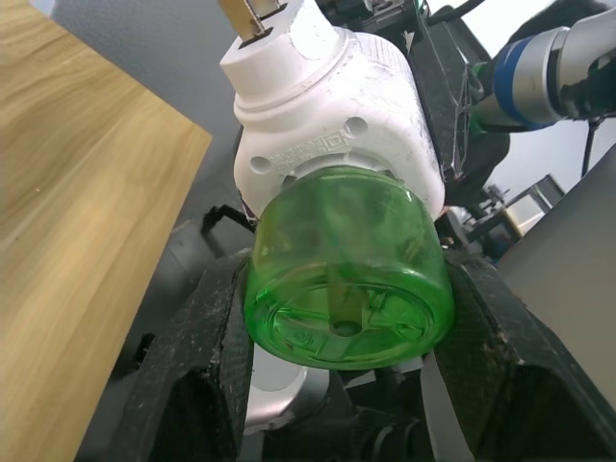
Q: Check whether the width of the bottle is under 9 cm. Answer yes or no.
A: yes
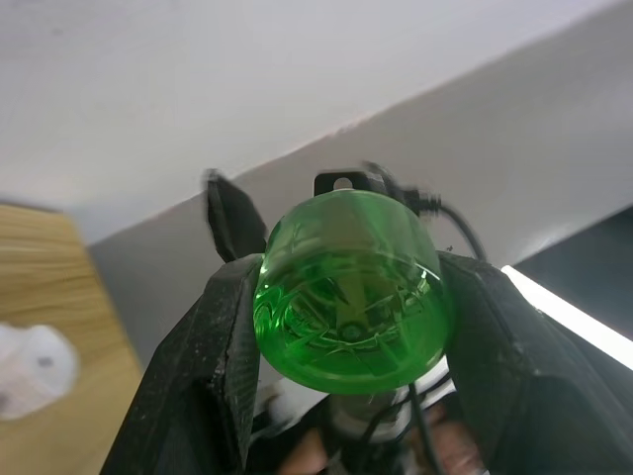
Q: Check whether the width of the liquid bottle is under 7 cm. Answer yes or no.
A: yes
